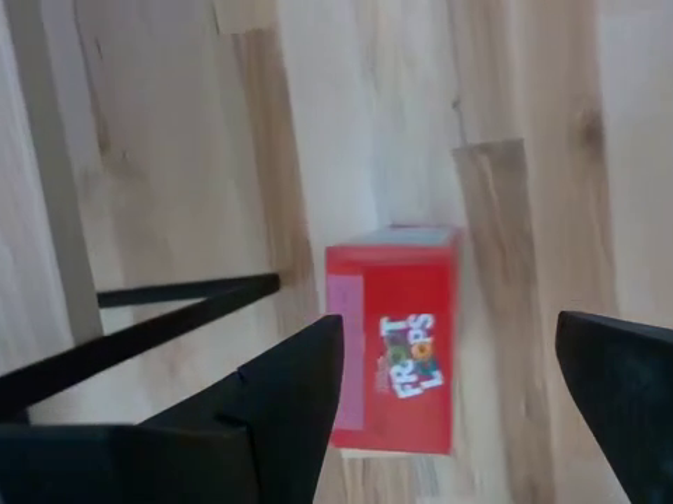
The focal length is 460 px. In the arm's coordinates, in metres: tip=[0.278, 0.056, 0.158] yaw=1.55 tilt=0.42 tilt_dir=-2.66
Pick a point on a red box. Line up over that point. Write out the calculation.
Red box: pixel (391, 268)
Going straight down, the gripper lands at: (464, 315)
Offset right in the image ≈ -0.022 m
Offset up in the image ≈ 0.017 m
Image right, in the arm's axes = (cos(yaw), sin(yaw)) = (cos(1.55), sin(1.55)) = (0.021, 1.000)
Image up, in the arm's axes = (-sin(yaw), cos(yaw)) = (-1.000, 0.021)
Move = offset right × image right + offset up × image up = -0.022 × (0.021, 1.000) + 0.017 × (-1.000, 0.021) = (-0.017, -0.022) m
Goal = tip + move = (0.278, 0.056) + (-0.017, -0.022) = (0.261, 0.034) m
Distance to move = √((-0.017)² + (-0.022)²) = 0.028 m
Lined up before moving (within 0.02 m)? 0.028 ≥ 0.02, so no
